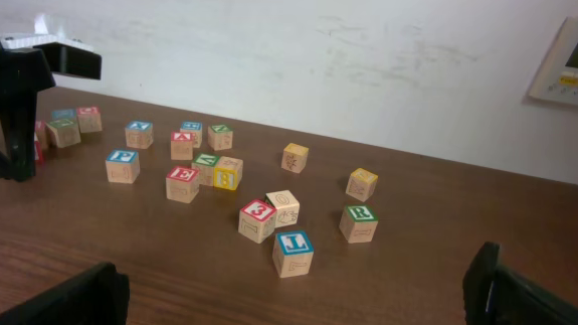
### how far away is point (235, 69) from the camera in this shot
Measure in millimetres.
about 593 mm

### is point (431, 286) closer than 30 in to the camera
yes

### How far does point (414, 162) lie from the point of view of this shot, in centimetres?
about 59.4 cm

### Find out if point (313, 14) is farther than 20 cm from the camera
yes

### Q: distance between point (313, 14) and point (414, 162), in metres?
about 0.312 m

